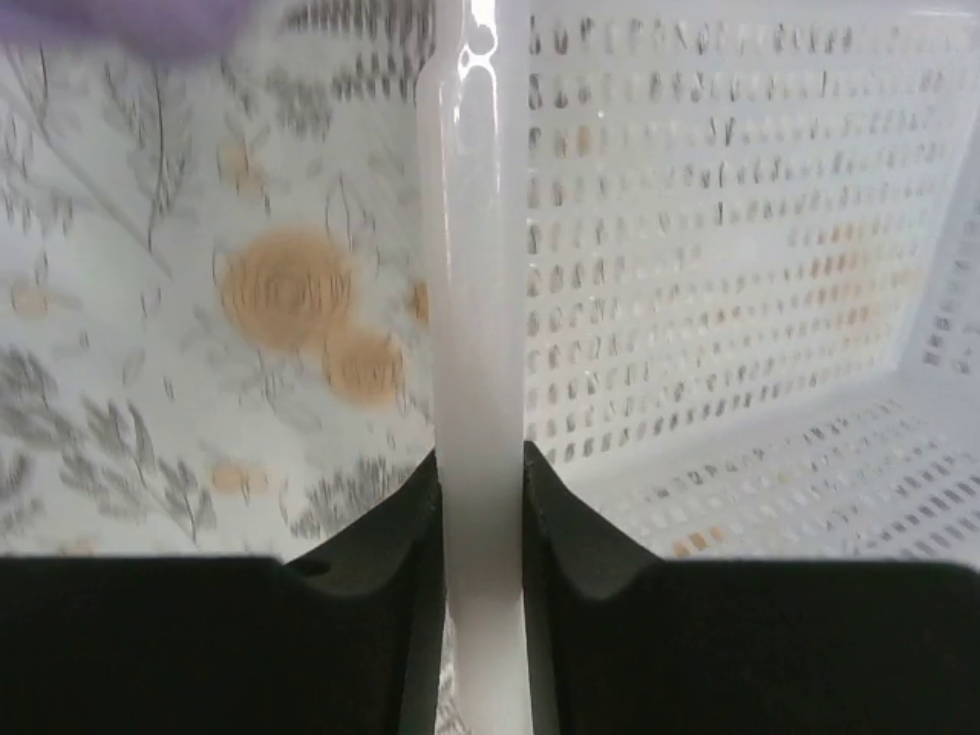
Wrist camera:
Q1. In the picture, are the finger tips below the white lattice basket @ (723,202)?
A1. Yes.

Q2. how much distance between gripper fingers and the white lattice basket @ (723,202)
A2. That's about 0.174 metres.

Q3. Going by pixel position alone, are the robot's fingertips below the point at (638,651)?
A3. No.

